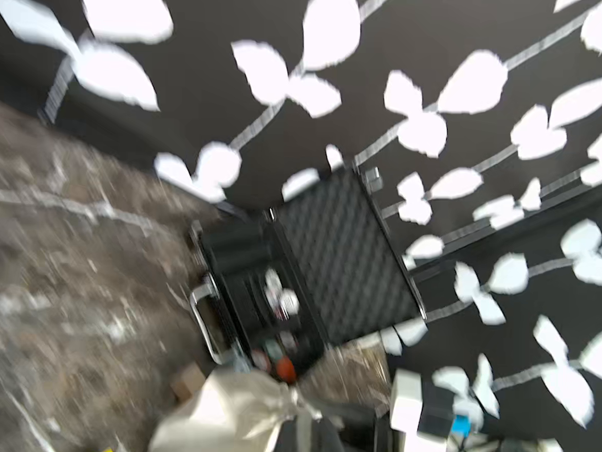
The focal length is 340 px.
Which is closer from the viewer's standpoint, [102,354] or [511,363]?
[102,354]

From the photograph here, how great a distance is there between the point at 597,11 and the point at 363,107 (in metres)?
0.33

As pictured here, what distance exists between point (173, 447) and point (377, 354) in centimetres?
64.7

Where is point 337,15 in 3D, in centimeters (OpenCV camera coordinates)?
(4.6, -24.9, 44.6)

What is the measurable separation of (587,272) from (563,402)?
0.27 meters

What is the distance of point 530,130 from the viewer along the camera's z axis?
0.64 metres

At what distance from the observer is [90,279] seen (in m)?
0.44

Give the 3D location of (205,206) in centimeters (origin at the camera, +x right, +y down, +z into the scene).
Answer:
(-17.9, -3.3, 65.4)

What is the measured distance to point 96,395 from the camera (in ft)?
1.29

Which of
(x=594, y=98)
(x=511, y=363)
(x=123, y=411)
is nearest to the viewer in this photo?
(x=123, y=411)

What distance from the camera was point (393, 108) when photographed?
1.876ft

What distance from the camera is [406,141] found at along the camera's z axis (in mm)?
630

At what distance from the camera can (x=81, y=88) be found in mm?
491

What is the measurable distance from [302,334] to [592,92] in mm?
650

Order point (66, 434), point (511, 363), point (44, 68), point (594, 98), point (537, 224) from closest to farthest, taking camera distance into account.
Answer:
point (66, 434) → point (44, 68) → point (594, 98) → point (511, 363) → point (537, 224)

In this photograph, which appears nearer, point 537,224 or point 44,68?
point 44,68

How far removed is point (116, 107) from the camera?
52.0 centimetres

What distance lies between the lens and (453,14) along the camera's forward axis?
458 mm

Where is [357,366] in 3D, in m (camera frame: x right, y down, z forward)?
(0.135, 0.314, 0.808)

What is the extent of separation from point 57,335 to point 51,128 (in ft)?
0.89

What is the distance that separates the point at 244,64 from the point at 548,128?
1.837 feet

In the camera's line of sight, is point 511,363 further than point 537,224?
No

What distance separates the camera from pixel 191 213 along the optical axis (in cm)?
62.1
